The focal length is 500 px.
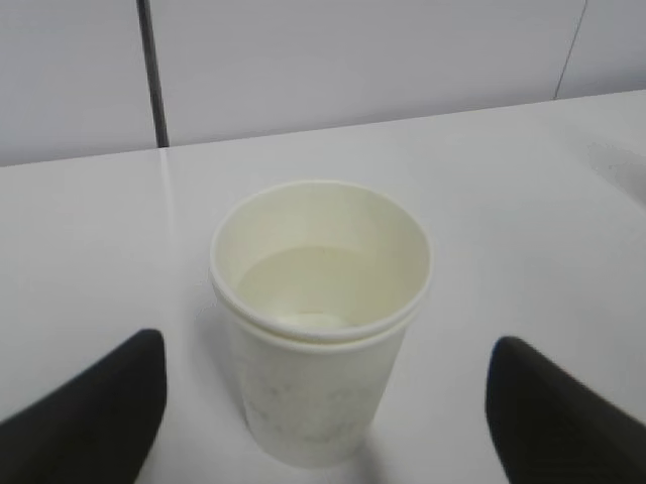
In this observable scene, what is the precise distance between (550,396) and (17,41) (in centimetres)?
35.1

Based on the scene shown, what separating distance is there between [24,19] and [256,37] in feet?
0.48

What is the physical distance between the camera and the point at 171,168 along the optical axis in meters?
0.35

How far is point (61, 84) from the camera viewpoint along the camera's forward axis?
1.095 feet

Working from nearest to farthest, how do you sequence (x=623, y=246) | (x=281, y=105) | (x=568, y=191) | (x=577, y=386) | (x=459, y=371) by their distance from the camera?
(x=577, y=386)
(x=459, y=371)
(x=623, y=246)
(x=568, y=191)
(x=281, y=105)

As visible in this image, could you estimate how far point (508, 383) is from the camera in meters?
0.11

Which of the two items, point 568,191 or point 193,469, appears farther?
point 568,191

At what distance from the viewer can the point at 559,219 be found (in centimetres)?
32.4

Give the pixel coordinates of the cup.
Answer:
[322,333]

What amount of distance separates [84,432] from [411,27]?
393 mm

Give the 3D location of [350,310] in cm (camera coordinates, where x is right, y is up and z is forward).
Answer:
(1.2, -3.6, 21.1)

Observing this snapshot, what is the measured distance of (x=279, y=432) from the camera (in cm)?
16.9

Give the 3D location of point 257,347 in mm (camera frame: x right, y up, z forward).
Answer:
(-18, -35, 141)

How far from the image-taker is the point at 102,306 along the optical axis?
240mm

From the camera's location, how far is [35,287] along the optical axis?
247 millimetres

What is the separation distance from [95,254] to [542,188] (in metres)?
0.29

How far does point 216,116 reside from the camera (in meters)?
0.39

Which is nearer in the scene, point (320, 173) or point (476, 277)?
point (476, 277)
